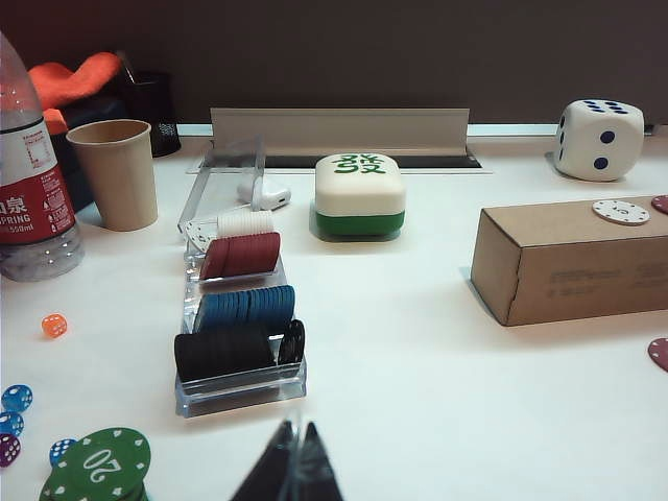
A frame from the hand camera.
Is pixel 352,89 more remote from the camera than pixel 225,172?
yep
How far off is pixel 29,453 from whoever took this picture? No need to be exact.
Roughly 25 centimetres from the viewpoint.
farther from camera: pixel 195,153 than pixel 245,443?
yep
how far away is pixel 245,443 from pixel 29,453
No need to be exact.
Just about 12 centimetres.
What's the distance from my viewpoint to pixel 433,426? No need to be exact.
Somewhere near 27 centimetres.
